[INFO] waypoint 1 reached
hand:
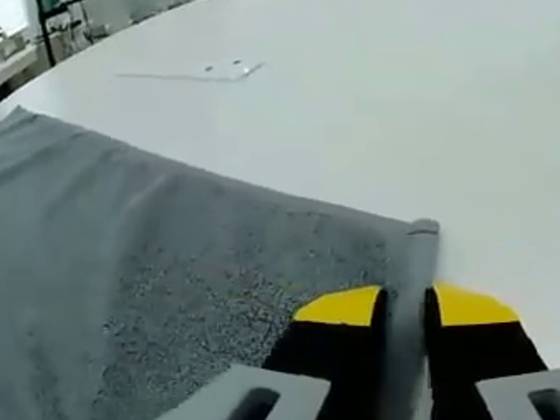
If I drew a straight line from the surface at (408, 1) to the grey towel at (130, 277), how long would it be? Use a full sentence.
In the real scene, the surface at (408, 1) and the grey towel at (130, 277) are separated by 58.9 centimeters, point to point.
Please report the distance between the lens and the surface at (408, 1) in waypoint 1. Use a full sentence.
The camera is separated from the surface at (408, 1) in waypoint 1 by 49.5 centimeters.
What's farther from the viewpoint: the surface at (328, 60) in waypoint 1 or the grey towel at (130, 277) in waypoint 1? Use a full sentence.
Between the surface at (328, 60) in waypoint 1 and the grey towel at (130, 277) in waypoint 1, the one lying at greater depth is the surface at (328, 60) in waypoint 1.
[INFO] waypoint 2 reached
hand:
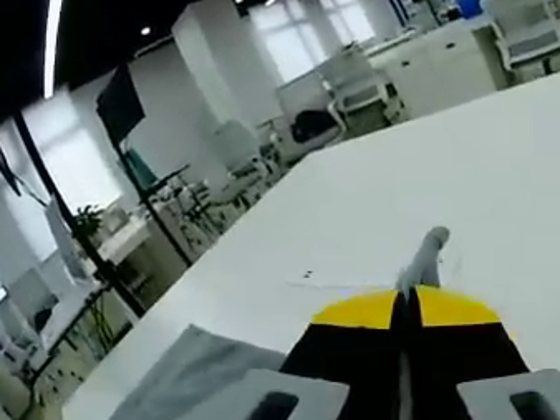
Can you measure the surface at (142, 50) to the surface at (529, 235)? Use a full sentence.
A straight line from the surface at (142, 50) to the surface at (529, 235) would be 539.6 centimeters long.
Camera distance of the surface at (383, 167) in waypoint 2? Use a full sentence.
The depth of the surface at (383, 167) in waypoint 2 is 75.7 centimeters.
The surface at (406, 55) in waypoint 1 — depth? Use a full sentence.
Along the camera's viewing axis, the surface at (406, 55) in waypoint 1 is 30.0 centimeters out.
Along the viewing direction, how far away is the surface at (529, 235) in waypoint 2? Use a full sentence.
From where the picture was taken, the surface at (529, 235) in waypoint 2 is about 32.4 centimeters away.
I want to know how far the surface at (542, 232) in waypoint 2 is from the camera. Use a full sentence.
The distance from the camera to the surface at (542, 232) in waypoint 2 is 31.2 centimeters.
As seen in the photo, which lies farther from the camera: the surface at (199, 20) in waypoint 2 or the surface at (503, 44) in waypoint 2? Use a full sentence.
Of the surface at (199, 20) in waypoint 2 and the surface at (503, 44) in waypoint 2, the camera is farther from the surface at (199, 20) in waypoint 2.
